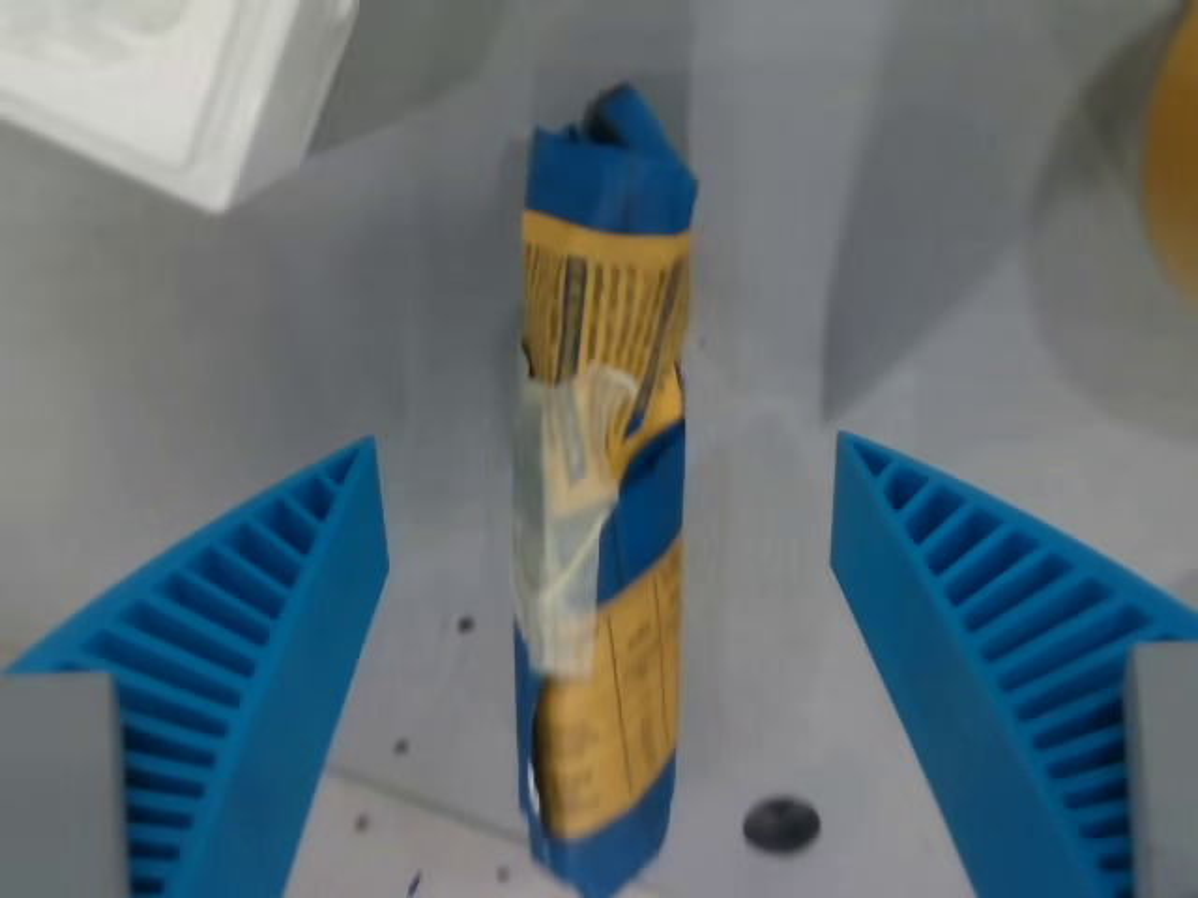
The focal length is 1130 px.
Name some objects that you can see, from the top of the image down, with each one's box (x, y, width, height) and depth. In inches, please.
white plastic box: [0, 0, 358, 211], 5.8 in
blue and yellow wrapper: [515, 86, 181, 812], 6.6 in

